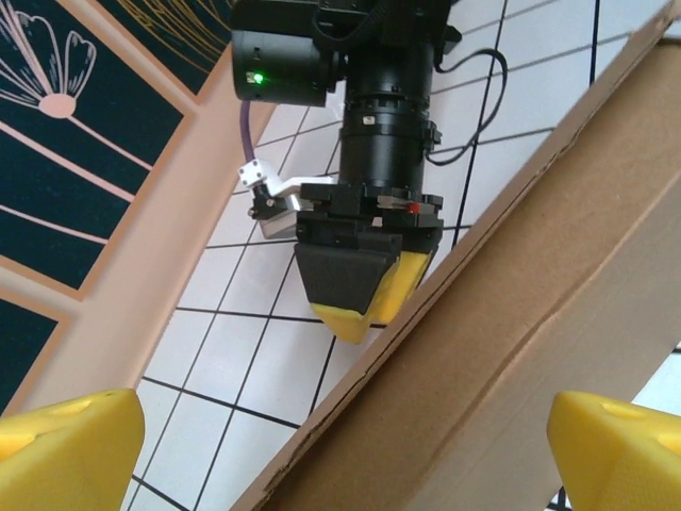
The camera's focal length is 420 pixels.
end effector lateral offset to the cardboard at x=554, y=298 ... Right 2.9 inches
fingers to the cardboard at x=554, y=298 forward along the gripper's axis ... 2.2 inches
